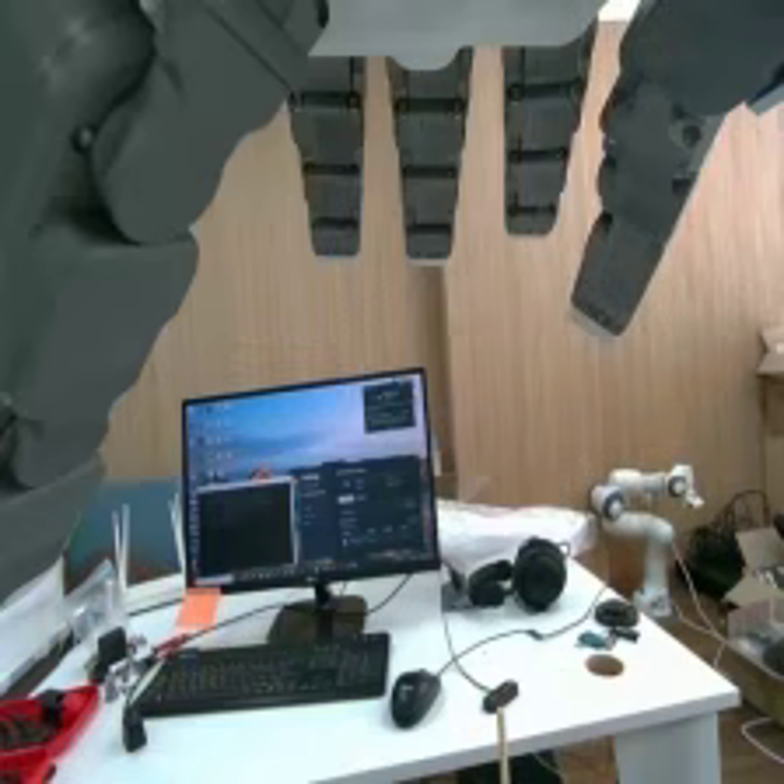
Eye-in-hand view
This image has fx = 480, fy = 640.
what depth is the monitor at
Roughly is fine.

40 inches.

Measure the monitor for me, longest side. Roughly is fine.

21 inches.

